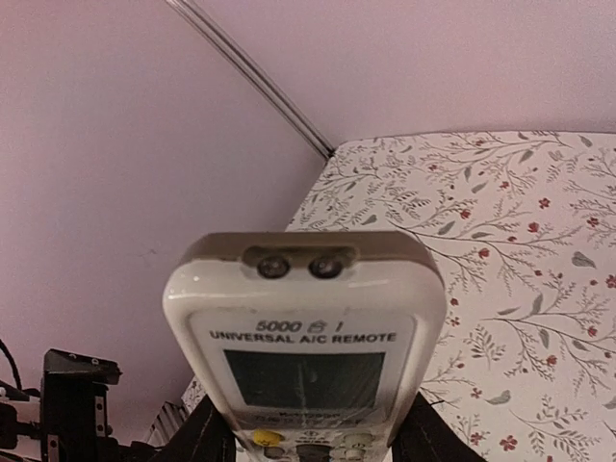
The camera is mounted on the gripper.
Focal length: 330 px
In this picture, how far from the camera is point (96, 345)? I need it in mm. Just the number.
533
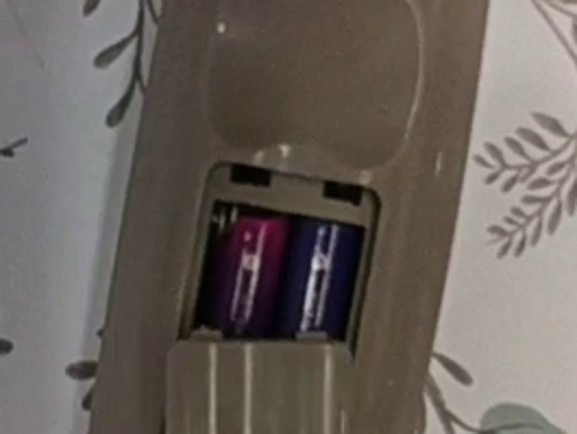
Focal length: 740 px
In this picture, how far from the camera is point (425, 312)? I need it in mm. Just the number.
108
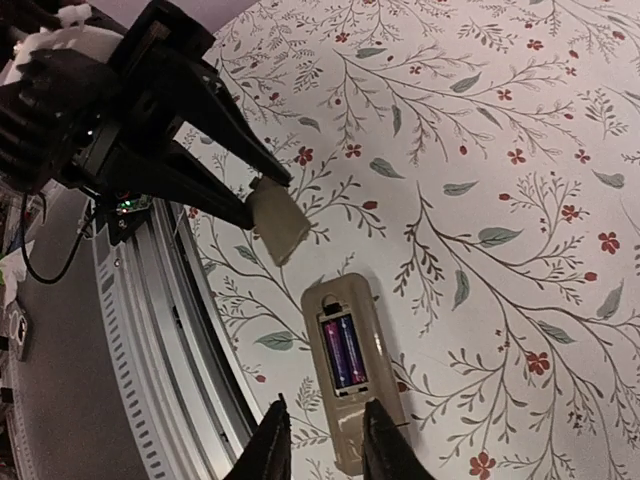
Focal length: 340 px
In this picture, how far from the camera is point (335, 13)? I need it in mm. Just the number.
362
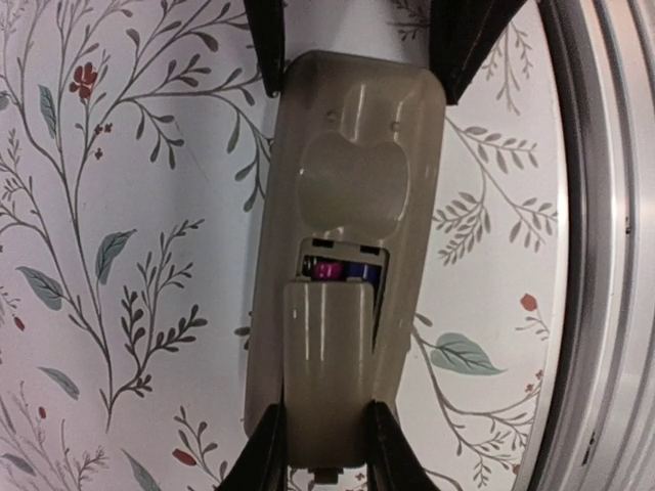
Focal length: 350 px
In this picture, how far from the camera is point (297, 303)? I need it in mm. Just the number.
89
